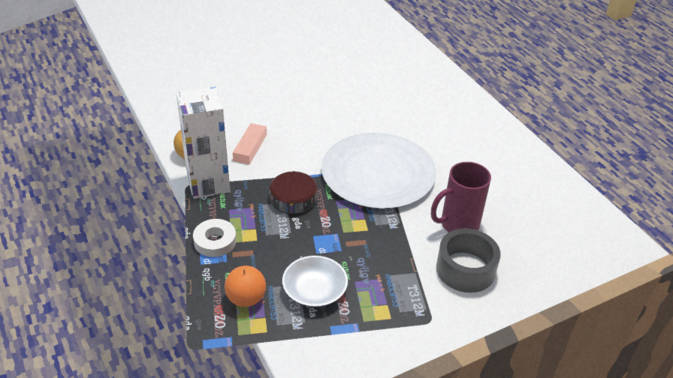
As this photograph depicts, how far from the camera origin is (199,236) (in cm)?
124.3

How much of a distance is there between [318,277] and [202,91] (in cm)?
37.2

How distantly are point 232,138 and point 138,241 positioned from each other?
982 millimetres

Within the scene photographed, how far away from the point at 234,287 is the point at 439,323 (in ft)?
1.05

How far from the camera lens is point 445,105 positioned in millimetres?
1575

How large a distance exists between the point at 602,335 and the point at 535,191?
56.3 centimetres

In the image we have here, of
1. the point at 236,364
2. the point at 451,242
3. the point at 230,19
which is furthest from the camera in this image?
the point at 236,364

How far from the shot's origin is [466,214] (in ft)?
4.12

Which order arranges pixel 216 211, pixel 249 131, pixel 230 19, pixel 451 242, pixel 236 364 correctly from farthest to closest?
pixel 236 364 > pixel 230 19 > pixel 249 131 > pixel 216 211 > pixel 451 242

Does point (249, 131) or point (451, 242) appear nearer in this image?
point (451, 242)

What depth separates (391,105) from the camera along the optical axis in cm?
156.8

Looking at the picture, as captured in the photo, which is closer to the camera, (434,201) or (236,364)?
(434,201)

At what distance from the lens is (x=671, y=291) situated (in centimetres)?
86.4

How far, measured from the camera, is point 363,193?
1.35 m

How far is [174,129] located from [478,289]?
68.4cm

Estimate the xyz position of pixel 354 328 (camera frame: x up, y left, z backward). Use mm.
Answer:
(-215, -28, -1137)

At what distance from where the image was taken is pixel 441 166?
142.6 cm

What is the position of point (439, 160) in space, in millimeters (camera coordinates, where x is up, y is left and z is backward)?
(56, -201, -1441)

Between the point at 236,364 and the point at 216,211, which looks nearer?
the point at 216,211

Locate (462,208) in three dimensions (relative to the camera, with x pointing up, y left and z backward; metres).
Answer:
(-0.032, -0.212, -1.246)

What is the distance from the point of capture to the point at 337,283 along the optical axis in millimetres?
1191

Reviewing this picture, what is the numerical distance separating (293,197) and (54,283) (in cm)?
119.5

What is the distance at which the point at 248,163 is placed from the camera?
4.628 ft
